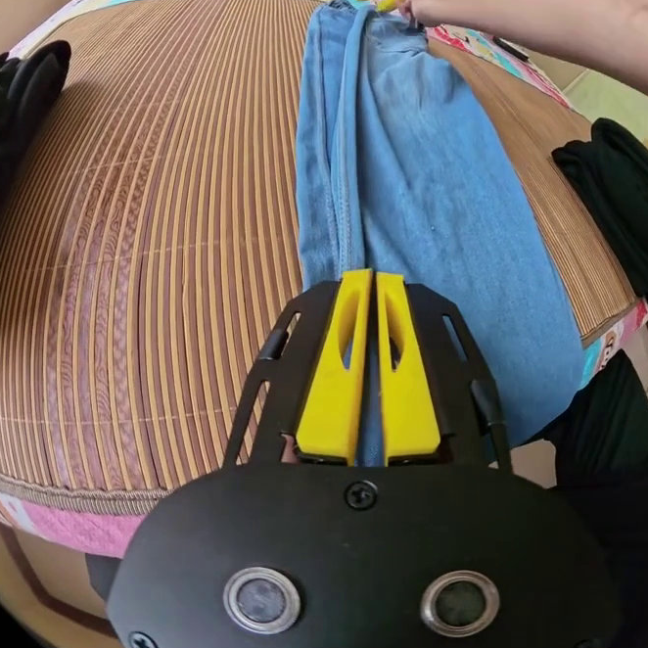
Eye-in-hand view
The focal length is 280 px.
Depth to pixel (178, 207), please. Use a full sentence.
Pixel (178, 207) sits 17 cm from the camera.

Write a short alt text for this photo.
A gripper with yellow jaws reaches toward blue denim laid on a striped brown mat, while a hand is at the far end of the denim.

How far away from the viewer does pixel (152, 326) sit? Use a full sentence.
Relative to the camera, pixel (152, 326) sits at a depth of 15 cm.

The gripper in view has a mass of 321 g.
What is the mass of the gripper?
321 g

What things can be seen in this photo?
A black and yellow gripper, blue denim clothing, a brown slatted mat, dark cloth items, colourful patterned fabric and part of a person's arm.

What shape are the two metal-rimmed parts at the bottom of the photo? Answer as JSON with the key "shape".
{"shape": "round"}

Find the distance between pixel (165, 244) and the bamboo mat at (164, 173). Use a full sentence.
Measured point to point, pixel (165, 244) and the bamboo mat at (164, 173) are 6 cm apart.

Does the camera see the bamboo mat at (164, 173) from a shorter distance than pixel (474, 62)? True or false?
true

